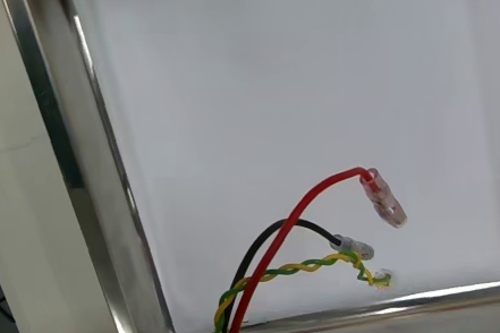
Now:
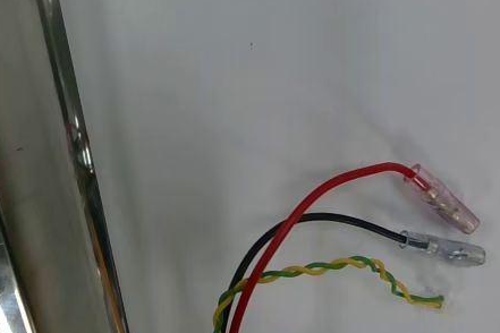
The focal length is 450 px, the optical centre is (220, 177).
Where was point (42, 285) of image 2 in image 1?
[86, 153]
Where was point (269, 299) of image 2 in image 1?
[203, 161]
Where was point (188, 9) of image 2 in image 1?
[137, 19]
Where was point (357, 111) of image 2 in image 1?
[222, 52]
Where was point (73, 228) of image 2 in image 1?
[98, 131]
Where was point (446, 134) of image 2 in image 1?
[265, 55]
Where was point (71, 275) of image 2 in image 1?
[99, 154]
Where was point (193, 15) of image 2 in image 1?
[140, 21]
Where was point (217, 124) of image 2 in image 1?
[159, 70]
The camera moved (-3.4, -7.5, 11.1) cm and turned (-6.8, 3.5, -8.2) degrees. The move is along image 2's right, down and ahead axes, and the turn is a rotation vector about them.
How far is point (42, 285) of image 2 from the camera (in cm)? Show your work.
Match in image 1: (86, 153)
Lens distortion: small
Corrected for the turn = (86, 153) rotated by (6.8, -3.5, 8.2) degrees = (62, 76)
Shift in y = 76 - 285 = -209 px
Pixels from centre = 76 - 177 = -101 px
Depth = (focal length * move down - pixels from centre * move ahead) / shift = (450 * (-7.5) - (-101) * 11.1) / (-209) = (-3375 - (-1121.1)) / (-209) = -2253.9 / (-209) = 10.8 cm
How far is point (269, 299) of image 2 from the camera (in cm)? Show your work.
Match in image 1: (203, 161)
Lens distortion: small
Corrected for the turn = (203, 161) rotated by (6.8, -3.5, 8.2) degrees = (181, 103)
Shift in y = 103 - 299 = -196 px
Pixels from centre = 103 - 177 = -74 px
Depth = (focal length * move down - pixels from centre * move ahead) / shift = (450 * (-7.5) - (-74) * 11.1) / (-196) = (-3375 - (-821.4)) / (-196) = -2553.6 / (-196) = 13.0 cm
